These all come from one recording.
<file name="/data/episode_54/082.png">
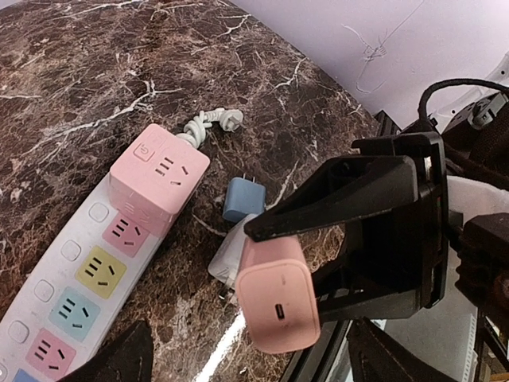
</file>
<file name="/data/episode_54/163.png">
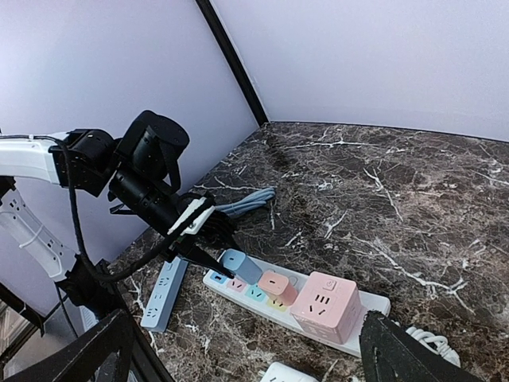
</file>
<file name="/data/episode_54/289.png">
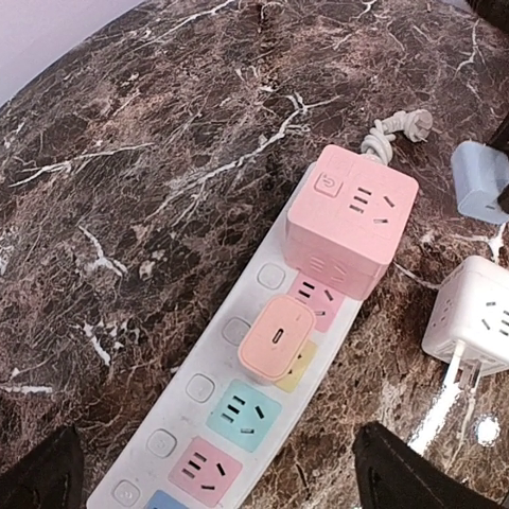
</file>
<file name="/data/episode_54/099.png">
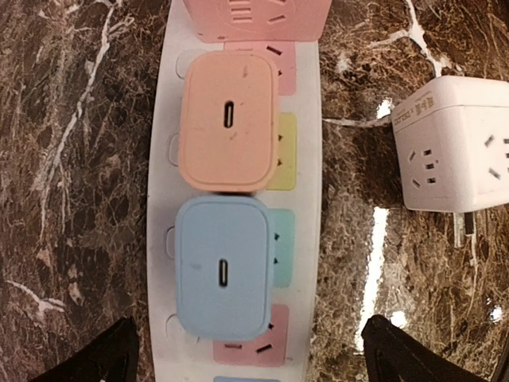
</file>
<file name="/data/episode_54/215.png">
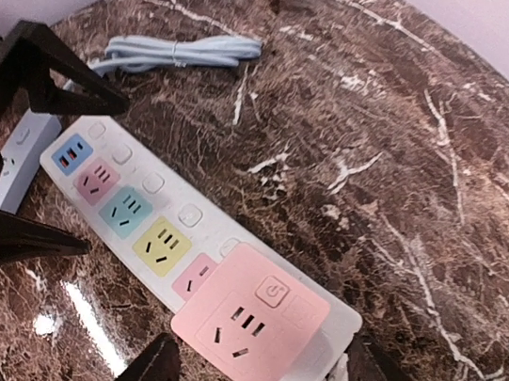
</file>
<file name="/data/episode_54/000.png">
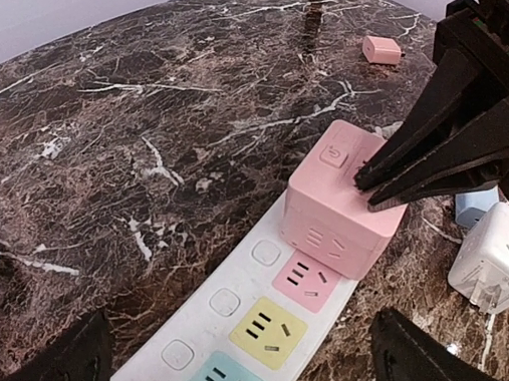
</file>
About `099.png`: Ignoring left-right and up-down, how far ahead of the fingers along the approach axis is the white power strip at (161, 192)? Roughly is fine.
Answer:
44 mm
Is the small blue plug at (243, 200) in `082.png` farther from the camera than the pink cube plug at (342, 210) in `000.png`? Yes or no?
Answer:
yes
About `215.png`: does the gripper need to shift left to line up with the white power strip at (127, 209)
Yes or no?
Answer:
yes
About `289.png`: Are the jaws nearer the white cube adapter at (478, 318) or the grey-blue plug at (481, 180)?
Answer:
the white cube adapter
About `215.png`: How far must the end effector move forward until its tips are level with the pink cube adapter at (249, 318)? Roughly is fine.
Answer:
42 mm
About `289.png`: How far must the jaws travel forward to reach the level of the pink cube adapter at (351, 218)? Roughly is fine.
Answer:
106 mm
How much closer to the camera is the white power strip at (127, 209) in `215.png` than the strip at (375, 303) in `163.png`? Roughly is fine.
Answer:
63 mm
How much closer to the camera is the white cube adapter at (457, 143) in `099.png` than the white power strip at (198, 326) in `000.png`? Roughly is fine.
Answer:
91 mm
